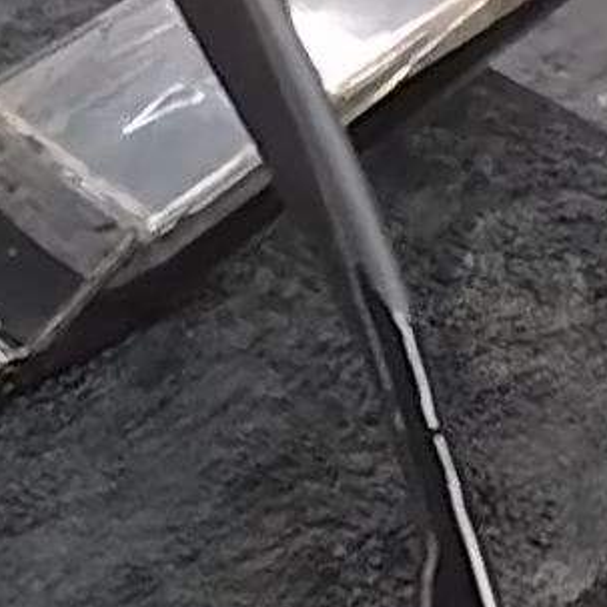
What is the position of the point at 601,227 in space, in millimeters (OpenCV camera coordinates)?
(49, -12, 206)

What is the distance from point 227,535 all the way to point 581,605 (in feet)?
0.159

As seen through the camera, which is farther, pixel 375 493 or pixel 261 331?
pixel 261 331

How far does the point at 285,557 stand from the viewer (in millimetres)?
170

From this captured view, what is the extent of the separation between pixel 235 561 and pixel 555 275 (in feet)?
0.223

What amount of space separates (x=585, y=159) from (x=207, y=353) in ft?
0.240

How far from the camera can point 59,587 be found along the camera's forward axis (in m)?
0.176

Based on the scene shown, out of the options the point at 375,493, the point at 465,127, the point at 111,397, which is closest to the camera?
the point at 375,493

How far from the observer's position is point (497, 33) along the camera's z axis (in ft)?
0.758

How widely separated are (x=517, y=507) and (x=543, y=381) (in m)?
0.020

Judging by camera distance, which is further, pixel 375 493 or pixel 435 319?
pixel 435 319

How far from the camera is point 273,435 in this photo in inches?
7.25

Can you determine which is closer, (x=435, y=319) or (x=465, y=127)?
(x=435, y=319)

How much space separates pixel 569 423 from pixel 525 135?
6.0cm

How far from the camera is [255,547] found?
174mm

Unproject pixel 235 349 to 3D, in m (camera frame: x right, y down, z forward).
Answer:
(-0.010, 0.007, 0.196)

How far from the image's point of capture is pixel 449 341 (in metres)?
0.192

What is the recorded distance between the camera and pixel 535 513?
176mm

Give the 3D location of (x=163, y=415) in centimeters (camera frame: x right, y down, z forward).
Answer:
(-2.0, 1.6, 19.1)

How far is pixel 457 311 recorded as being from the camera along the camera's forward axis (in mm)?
195

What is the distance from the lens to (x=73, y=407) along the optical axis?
0.634ft

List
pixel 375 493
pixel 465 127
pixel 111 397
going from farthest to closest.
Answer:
pixel 465 127 → pixel 111 397 → pixel 375 493

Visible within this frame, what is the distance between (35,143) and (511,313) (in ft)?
0.254
